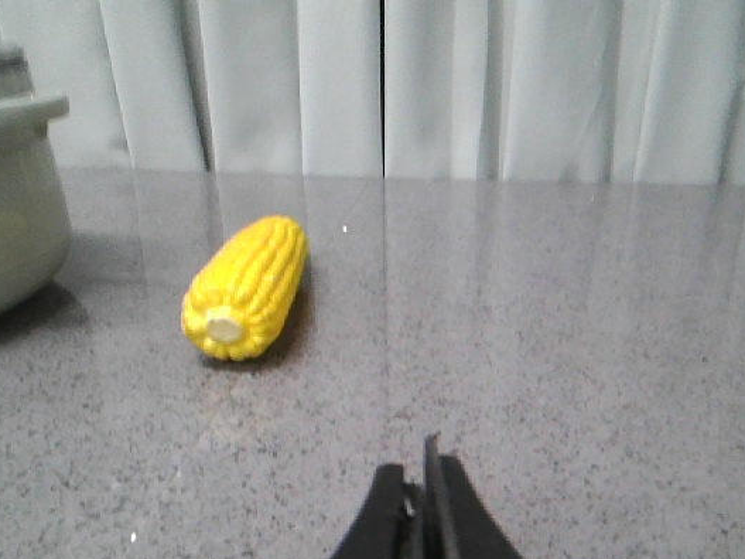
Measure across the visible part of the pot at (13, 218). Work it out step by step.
Physical span ≈ 14.5 cm
Edge pixels: (14, 45), (14, 303)
Span in pixels = 303 − 45 = 258 px
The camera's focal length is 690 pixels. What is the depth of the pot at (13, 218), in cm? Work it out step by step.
Distance = focal length × physical span / span in pixels = 690 × 14.5 / 258 = 38.8 cm
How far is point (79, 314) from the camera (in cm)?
41.6
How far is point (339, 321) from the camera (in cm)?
40.9
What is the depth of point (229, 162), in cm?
77.5
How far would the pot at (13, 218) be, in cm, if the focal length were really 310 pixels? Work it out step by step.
Distance = focal length × physical span / span in pixels = 310 × 14.5 / 258 = 17.4 cm
